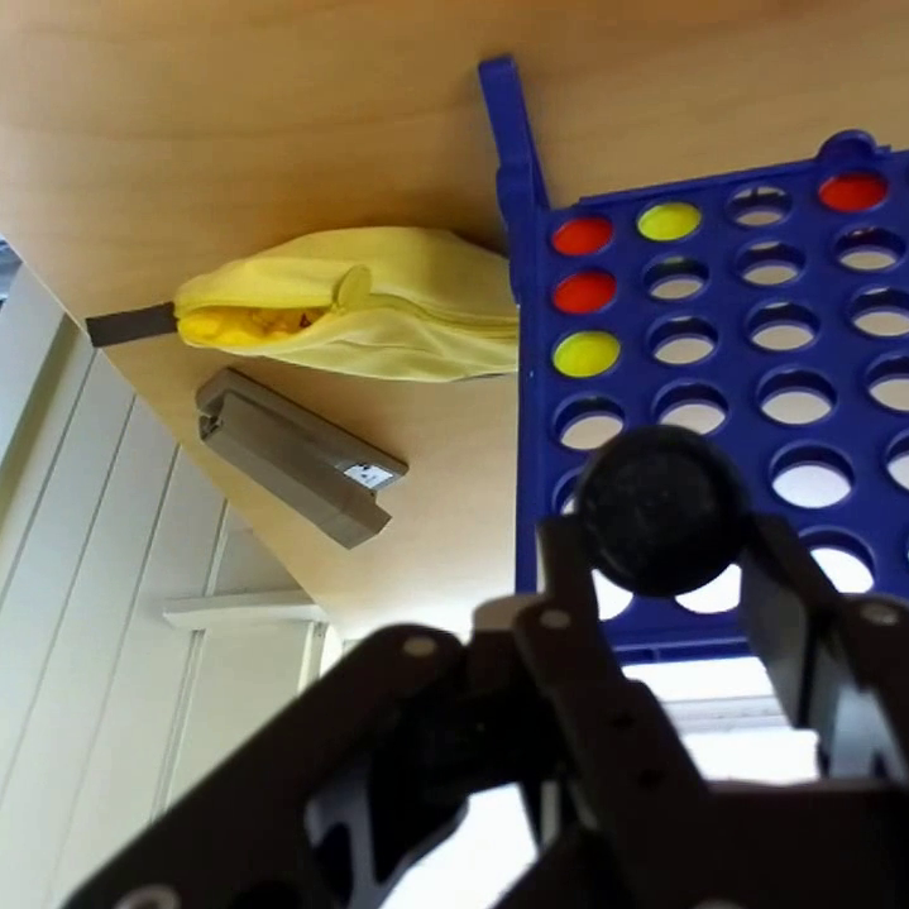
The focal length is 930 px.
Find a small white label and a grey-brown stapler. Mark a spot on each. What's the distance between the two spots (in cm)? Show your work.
Small white label: pixel (371, 477), depth ≈ 61.1 cm
Grey-brown stapler: pixel (307, 455), depth ≈ 57.4 cm
Gap across the image ≈ 3.7 cm
Depth gap = 61.1 - 57.4 = 3.7 cm
Total distance = √(gap across the image² + depth gap²) = √(3.7² + 3.7²) = 5.2 cm
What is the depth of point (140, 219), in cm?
46.1
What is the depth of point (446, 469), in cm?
62.3
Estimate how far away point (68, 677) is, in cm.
94.6
